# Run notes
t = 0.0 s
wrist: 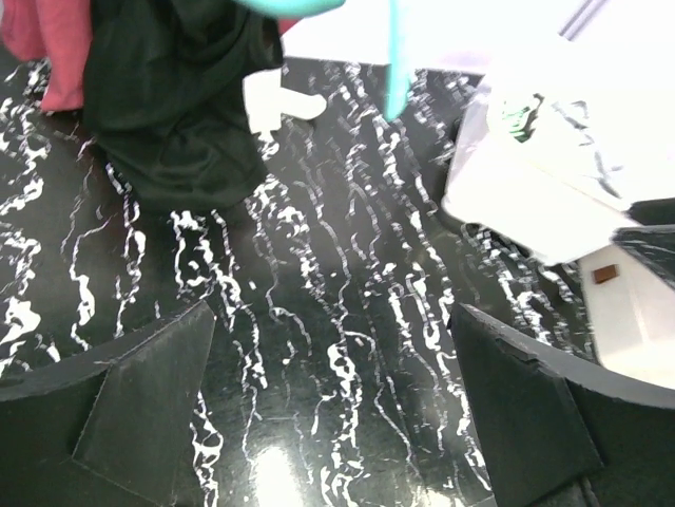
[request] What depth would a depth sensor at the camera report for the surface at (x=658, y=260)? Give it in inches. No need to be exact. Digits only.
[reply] 11
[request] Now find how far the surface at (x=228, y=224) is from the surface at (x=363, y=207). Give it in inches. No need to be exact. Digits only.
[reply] 8
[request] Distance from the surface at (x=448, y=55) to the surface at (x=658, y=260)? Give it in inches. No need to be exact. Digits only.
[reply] 27
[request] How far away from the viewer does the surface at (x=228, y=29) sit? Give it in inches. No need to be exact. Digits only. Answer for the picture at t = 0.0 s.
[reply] 15
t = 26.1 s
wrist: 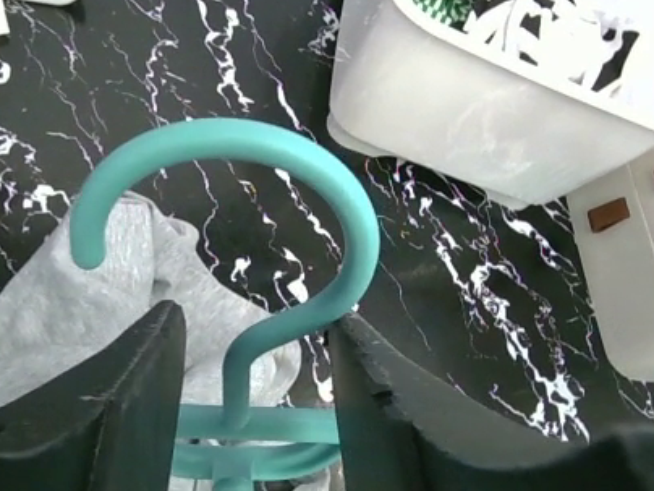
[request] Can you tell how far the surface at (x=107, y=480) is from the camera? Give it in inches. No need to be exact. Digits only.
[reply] 3
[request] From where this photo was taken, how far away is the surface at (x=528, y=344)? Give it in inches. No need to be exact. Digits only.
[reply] 22
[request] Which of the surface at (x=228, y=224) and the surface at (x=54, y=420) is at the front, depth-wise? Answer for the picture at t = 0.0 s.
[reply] surface at (x=54, y=420)
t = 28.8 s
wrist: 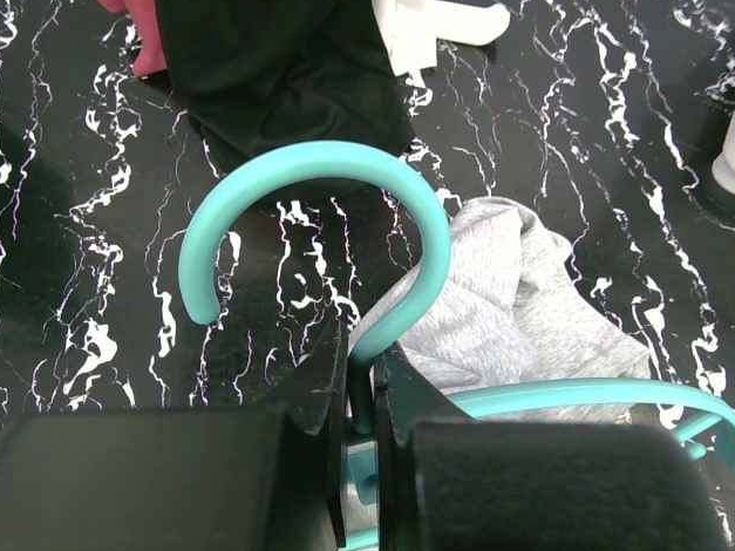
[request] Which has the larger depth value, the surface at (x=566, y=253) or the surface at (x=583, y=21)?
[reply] surface at (x=583, y=21)
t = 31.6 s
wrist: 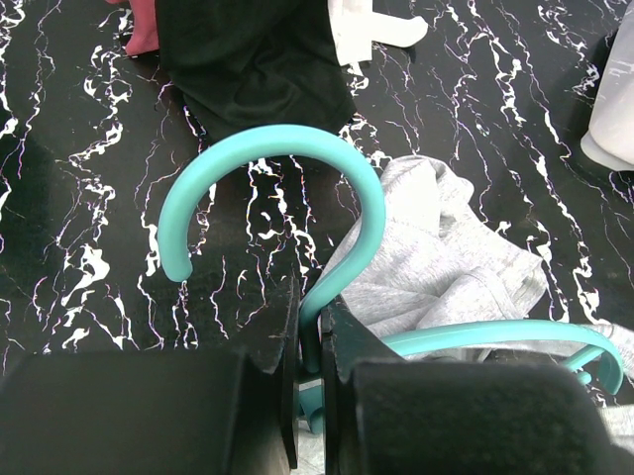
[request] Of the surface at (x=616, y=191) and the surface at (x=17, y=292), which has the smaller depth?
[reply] surface at (x=17, y=292)
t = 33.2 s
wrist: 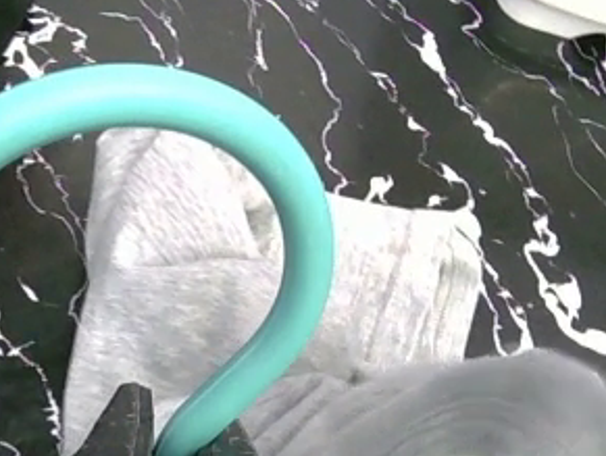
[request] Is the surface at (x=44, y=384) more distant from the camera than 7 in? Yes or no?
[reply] yes
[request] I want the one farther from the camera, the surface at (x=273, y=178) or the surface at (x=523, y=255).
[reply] surface at (x=523, y=255)
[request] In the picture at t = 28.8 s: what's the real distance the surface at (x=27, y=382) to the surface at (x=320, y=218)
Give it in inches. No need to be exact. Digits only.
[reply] 10
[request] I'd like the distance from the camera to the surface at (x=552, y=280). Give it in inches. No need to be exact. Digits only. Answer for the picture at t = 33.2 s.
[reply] 17
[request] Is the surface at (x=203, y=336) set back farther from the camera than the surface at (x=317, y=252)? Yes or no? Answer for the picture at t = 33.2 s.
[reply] yes
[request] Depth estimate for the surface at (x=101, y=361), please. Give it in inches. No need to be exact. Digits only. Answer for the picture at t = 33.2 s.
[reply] 12
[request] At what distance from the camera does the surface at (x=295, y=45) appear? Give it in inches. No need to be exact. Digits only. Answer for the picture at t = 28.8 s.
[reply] 14
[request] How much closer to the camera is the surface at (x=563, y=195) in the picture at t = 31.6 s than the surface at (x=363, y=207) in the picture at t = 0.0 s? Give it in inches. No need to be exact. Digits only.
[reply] 6
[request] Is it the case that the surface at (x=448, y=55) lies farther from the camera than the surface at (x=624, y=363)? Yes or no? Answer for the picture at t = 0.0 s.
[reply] yes
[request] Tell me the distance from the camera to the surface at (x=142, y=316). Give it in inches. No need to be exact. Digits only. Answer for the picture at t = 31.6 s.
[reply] 13
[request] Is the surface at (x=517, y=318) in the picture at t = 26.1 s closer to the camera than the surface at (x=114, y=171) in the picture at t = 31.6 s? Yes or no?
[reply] no
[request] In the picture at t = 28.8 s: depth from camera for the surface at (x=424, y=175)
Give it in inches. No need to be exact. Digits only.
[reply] 16
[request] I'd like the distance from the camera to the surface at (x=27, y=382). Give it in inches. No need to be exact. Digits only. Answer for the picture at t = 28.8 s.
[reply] 13
